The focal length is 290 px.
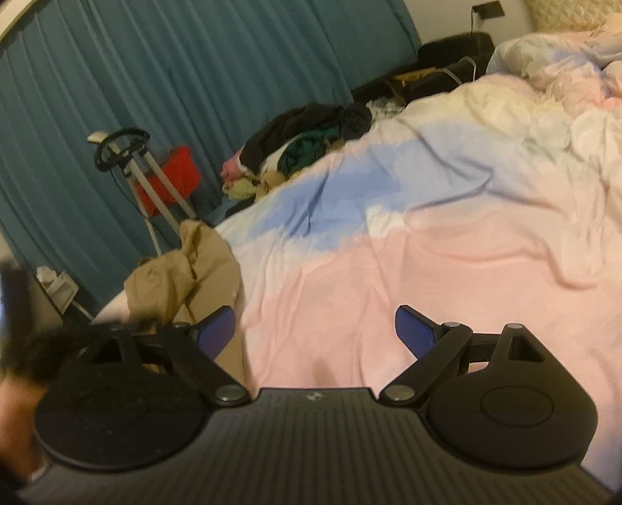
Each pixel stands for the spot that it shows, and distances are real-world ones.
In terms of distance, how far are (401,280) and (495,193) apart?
16.7cm

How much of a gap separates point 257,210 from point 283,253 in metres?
0.189

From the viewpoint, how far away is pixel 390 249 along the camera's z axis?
0.317 meters

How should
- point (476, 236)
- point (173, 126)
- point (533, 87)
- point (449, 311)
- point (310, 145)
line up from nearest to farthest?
1. point (449, 311)
2. point (476, 236)
3. point (533, 87)
4. point (310, 145)
5. point (173, 126)

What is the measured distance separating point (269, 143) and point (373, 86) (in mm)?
777

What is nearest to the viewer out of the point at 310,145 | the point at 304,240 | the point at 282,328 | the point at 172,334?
the point at 172,334

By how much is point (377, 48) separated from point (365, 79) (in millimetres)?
235

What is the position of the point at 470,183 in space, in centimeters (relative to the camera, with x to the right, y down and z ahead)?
(20.0, -7.5, 33.0)

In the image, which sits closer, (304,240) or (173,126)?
(304,240)

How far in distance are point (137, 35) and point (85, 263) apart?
1.385 meters

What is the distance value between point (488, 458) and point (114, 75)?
1.780m

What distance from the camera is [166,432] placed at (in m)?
0.040

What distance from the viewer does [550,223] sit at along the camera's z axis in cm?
22.2

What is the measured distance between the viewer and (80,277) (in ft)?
4.544

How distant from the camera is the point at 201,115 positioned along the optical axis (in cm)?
136.5

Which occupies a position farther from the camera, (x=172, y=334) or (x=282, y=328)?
(x=282, y=328)

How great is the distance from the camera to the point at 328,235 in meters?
0.398

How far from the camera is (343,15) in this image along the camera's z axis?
1320 millimetres

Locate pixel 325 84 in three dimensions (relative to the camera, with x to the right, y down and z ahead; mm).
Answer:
(56, -888, 1462)

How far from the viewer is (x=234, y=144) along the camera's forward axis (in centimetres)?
147.9

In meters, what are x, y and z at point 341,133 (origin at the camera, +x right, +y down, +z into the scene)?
(0.109, -0.463, 1.176)

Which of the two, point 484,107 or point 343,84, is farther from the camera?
point 343,84

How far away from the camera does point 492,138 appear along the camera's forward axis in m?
0.343
